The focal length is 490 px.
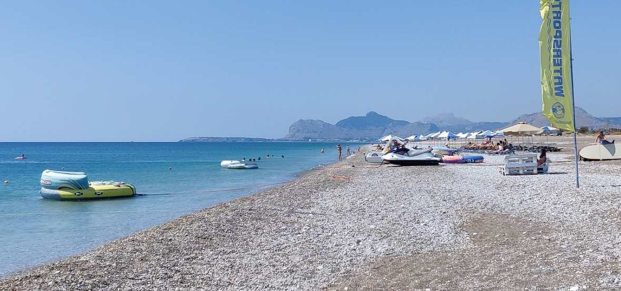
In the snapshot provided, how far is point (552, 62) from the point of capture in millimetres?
12896

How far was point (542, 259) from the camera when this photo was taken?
22.0 feet

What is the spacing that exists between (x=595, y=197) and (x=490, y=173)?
9353 millimetres

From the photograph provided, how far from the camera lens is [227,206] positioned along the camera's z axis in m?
15.0

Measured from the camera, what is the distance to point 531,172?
1867 centimetres

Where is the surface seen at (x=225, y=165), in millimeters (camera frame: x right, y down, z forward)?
(-8059, 1954, 47032)

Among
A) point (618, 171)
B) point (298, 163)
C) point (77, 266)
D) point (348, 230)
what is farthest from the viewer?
point (298, 163)

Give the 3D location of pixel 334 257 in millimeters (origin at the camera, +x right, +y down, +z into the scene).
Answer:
(393, 1848, 8088)

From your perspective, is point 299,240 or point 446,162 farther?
point 446,162

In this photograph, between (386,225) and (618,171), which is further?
(618,171)

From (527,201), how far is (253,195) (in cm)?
1100

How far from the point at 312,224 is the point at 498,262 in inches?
191

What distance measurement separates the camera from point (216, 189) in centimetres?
2742

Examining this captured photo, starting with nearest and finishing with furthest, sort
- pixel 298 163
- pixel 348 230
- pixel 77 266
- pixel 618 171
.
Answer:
pixel 77 266
pixel 348 230
pixel 618 171
pixel 298 163

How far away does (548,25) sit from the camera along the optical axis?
12.9 metres

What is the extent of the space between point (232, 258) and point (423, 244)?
3317 millimetres

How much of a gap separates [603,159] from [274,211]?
1739 centimetres

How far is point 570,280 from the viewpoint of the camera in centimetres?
564

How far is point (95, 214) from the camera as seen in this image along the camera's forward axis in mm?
17878

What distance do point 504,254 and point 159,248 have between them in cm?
613

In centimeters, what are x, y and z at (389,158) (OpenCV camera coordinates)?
(459, 77, 2855)

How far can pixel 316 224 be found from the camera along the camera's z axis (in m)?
11.0

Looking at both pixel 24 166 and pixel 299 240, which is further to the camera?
pixel 24 166
